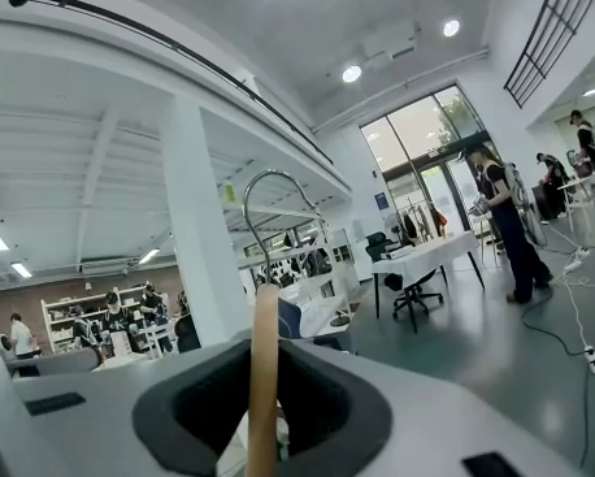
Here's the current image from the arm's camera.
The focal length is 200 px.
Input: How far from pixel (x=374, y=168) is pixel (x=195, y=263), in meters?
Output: ~5.74 m
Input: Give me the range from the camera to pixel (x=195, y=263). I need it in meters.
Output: ~0.95 m
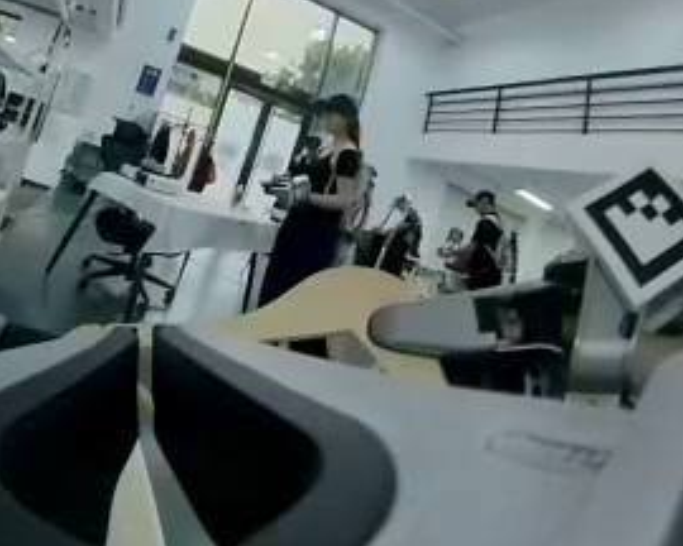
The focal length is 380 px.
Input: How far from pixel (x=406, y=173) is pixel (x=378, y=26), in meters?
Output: ~2.71 m
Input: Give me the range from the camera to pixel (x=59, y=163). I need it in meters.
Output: ~3.90 m
